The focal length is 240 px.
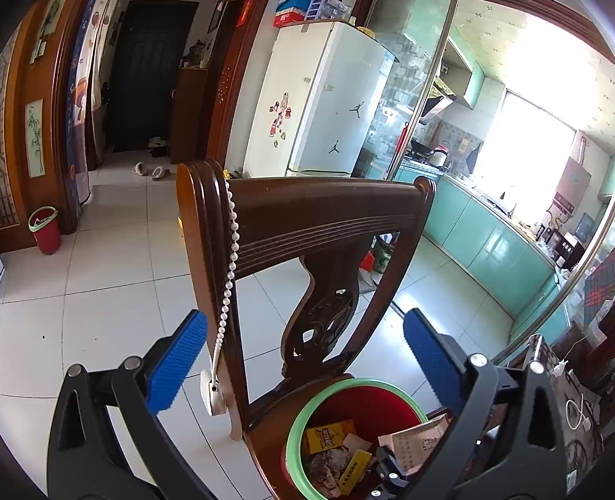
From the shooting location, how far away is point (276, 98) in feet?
3.879

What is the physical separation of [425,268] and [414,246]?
1.868 m

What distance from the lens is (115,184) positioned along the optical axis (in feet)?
5.490

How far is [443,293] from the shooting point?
5.975ft

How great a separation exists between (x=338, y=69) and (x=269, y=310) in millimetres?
1283

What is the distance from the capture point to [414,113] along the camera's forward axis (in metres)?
1.137

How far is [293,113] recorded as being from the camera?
1.106 meters

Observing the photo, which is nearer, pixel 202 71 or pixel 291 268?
pixel 291 268

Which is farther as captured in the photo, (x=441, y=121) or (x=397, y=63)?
(x=441, y=121)

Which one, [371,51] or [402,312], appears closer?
[371,51]

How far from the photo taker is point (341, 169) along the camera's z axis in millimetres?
1395

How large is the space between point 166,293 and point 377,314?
3.552 feet

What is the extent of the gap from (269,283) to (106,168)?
2.300m

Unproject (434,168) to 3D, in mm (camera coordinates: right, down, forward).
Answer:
(1333, -842, 2162)

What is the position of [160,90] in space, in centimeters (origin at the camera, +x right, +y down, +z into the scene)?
(-189.5, -203.8, 215.8)

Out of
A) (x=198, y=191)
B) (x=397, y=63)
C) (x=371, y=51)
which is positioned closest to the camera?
(x=198, y=191)

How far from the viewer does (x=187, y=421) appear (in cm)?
67.1

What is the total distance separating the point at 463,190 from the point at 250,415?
2.700 m

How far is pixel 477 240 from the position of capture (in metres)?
2.117

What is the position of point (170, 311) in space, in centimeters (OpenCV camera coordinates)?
(-68.1, 31.0, 103.7)

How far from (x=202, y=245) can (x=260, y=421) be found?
45.2cm

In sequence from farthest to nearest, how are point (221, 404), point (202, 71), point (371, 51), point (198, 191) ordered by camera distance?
1. point (202, 71)
2. point (371, 51)
3. point (221, 404)
4. point (198, 191)

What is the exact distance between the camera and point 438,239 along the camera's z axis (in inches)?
98.90
